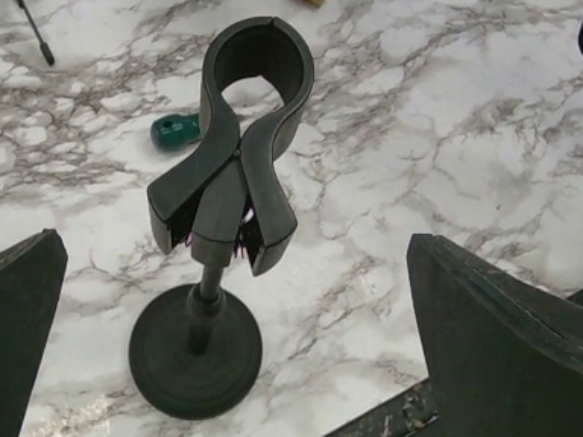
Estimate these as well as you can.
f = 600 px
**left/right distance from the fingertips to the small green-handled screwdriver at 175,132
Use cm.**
7.8 cm to the left

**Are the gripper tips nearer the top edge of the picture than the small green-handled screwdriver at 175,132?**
no

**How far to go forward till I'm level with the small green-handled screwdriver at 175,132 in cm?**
30.9 cm

